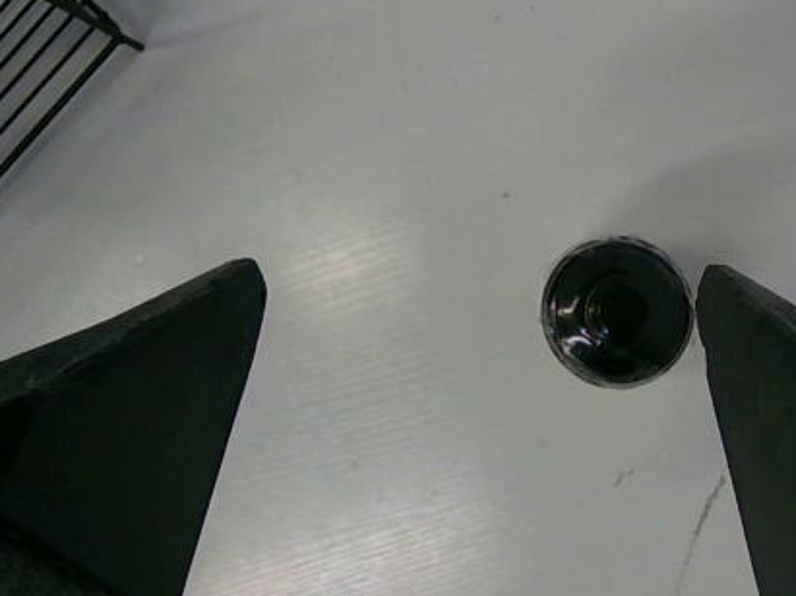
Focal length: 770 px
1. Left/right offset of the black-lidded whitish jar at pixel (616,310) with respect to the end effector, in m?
For the black-lidded whitish jar at pixel (616,310): 0.046 m to the right.
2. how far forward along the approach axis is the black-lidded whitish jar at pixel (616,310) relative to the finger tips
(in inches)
About 2.5 in along the axis.
